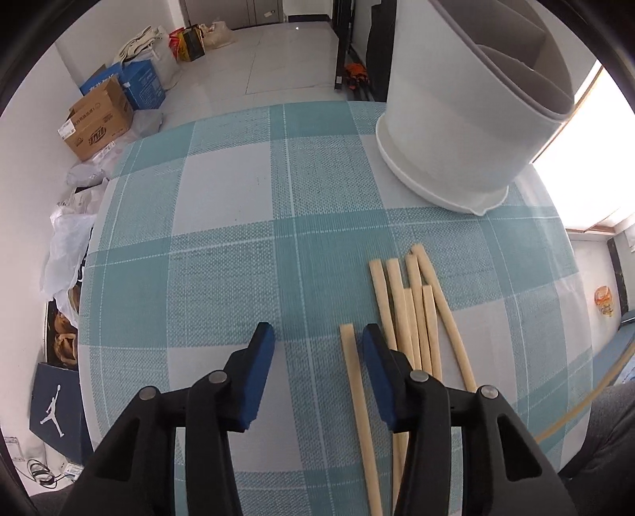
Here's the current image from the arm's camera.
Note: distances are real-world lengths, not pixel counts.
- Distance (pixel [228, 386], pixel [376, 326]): 7.0 cm
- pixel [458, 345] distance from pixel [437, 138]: 11.3 cm
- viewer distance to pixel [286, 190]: 15.0 cm
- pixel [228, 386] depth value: 7.5 cm
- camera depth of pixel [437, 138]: 10.2 cm
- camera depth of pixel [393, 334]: 12.0 cm
